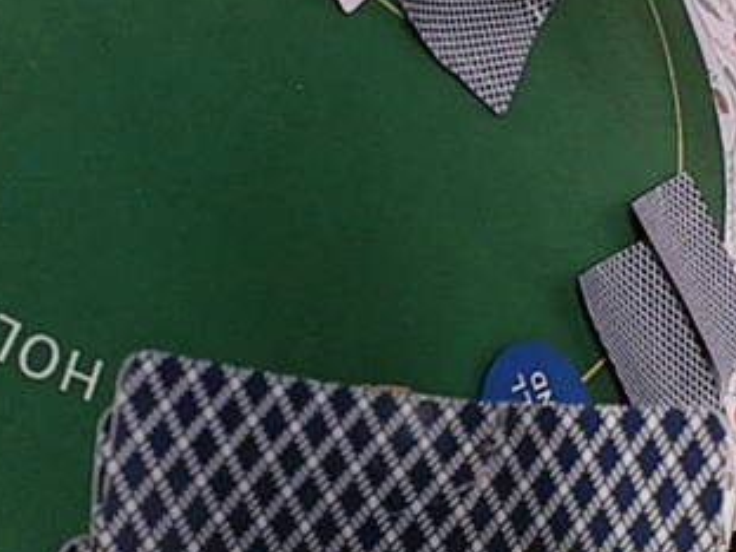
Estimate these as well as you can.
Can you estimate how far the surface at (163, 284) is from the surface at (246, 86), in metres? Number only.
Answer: 0.068
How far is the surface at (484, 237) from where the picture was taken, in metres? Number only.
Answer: 0.261
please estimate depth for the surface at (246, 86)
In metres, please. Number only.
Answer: 0.228
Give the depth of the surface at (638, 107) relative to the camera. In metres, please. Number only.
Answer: 0.339
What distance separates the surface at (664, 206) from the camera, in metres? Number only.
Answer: 0.314
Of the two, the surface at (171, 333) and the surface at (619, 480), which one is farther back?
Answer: surface at (171, 333)
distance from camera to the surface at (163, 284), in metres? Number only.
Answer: 0.196
